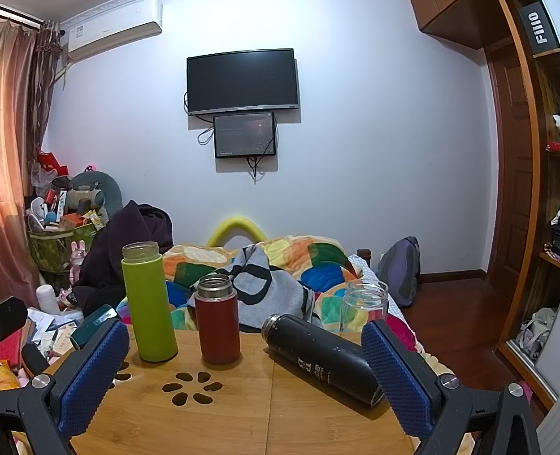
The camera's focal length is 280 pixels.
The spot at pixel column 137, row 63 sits 1634mm from the camera.
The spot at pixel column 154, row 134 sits 1762mm from the camera.
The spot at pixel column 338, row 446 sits 220mm from the camera.
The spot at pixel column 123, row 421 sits 226mm from the camera.
